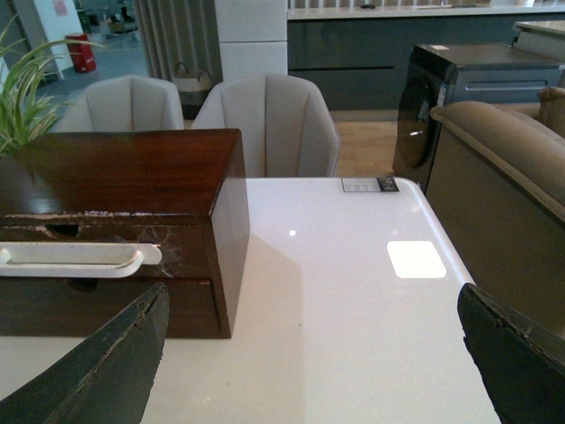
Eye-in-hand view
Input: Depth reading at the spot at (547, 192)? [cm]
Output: 102.2 centimeters.
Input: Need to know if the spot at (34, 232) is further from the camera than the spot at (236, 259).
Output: No.
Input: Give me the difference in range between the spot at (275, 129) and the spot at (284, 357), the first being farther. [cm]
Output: 70.7 centimeters.
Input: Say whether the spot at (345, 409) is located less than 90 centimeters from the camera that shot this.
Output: Yes.
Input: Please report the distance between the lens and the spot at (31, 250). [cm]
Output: 39.7 centimeters.
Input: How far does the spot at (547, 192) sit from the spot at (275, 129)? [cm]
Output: 84.7 centimeters.
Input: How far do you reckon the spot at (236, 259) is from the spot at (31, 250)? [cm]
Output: 25.9 centimeters.
